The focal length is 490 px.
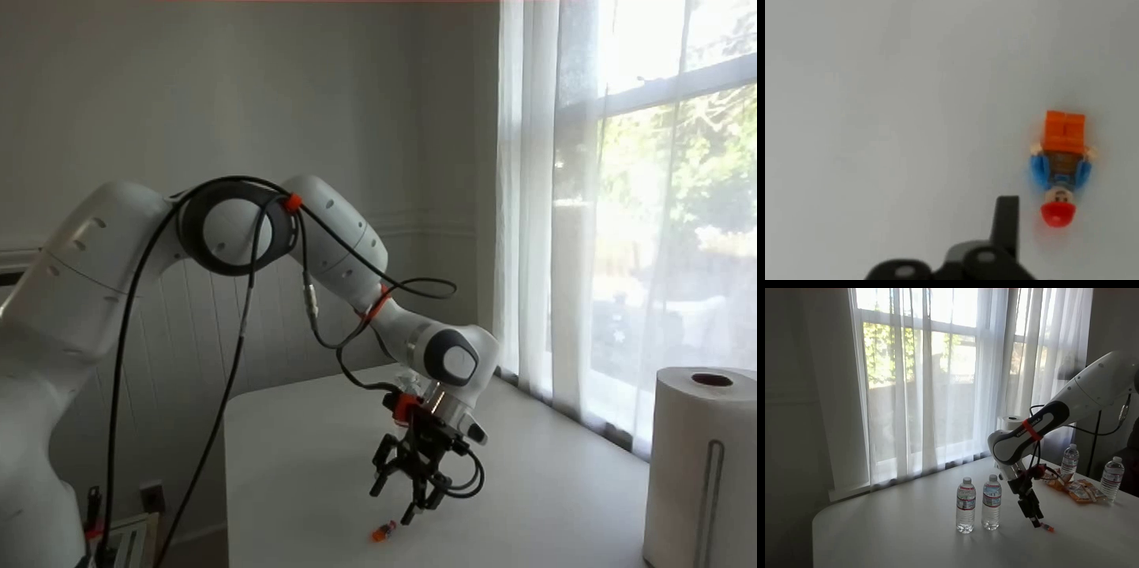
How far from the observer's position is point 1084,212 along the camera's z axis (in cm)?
17.8

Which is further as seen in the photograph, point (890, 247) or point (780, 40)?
point (780, 40)

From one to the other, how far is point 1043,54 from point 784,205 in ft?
0.363

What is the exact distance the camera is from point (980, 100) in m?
0.191

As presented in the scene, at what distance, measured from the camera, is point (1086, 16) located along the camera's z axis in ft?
0.676

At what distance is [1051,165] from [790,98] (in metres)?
0.096

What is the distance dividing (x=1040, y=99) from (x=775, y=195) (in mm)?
101

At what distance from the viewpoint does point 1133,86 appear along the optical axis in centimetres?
19.6

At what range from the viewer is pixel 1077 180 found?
0.172m

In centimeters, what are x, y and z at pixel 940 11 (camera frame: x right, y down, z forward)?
(-0.4, -5.1, 20.3)

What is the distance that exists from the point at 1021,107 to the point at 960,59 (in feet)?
0.099

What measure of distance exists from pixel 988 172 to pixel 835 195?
0.175ft

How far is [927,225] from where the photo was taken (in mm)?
175

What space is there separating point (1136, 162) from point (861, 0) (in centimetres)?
12.4

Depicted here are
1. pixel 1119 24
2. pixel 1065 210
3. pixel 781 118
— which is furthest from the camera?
pixel 1119 24

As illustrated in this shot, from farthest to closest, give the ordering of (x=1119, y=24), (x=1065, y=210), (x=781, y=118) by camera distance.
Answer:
(x=1119, y=24) → (x=781, y=118) → (x=1065, y=210)

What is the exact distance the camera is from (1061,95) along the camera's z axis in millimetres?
193

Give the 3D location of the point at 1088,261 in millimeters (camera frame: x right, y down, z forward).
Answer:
(50, 44, 172)

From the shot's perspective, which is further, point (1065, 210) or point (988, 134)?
point (988, 134)

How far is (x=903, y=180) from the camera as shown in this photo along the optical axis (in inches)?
7.07

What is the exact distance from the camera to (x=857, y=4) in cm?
20.2

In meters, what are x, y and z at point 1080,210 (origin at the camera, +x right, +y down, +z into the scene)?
(0.048, 0.027, 0.178)

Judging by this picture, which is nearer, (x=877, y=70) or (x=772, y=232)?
(x=772, y=232)
